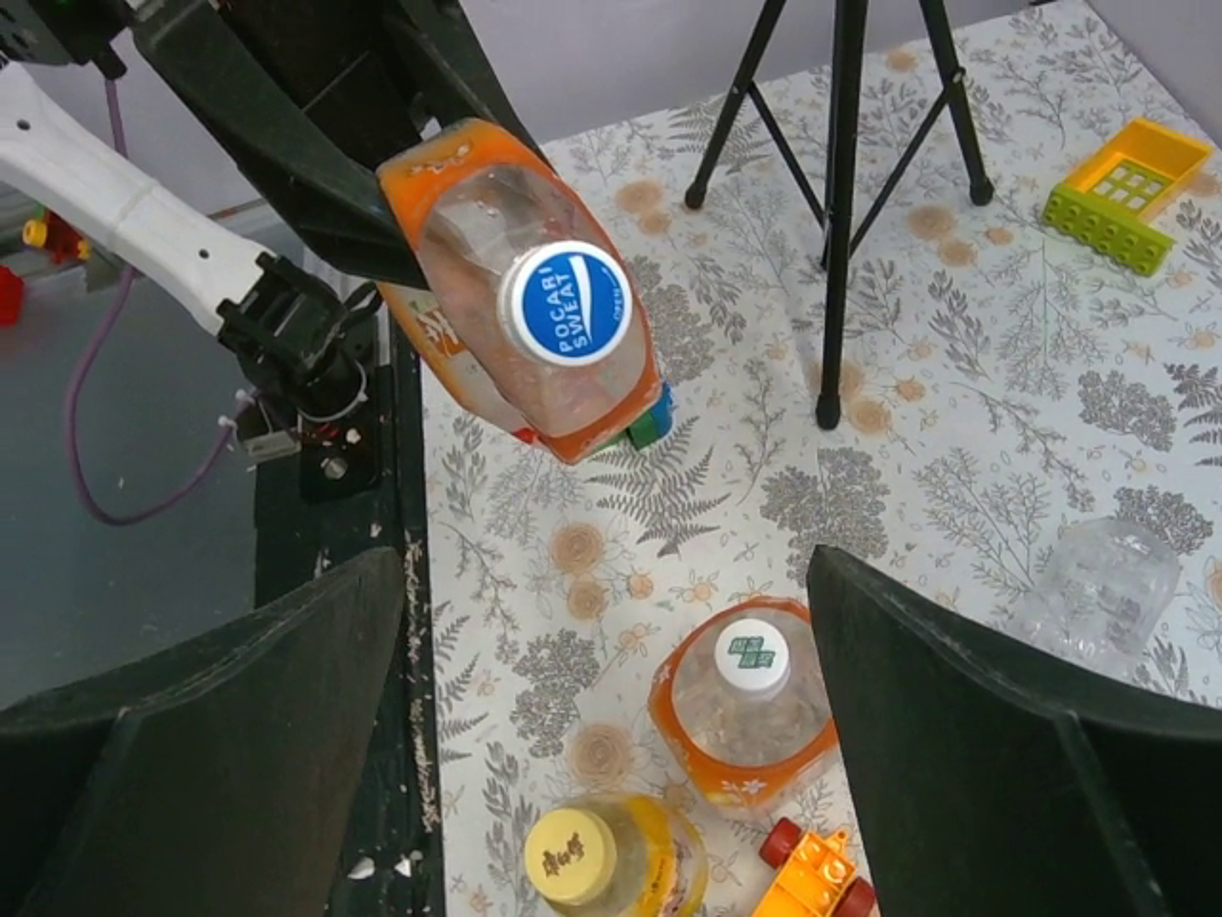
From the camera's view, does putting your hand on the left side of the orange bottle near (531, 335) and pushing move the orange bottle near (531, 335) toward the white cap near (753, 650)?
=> Yes
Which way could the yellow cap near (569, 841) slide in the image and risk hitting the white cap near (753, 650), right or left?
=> Right
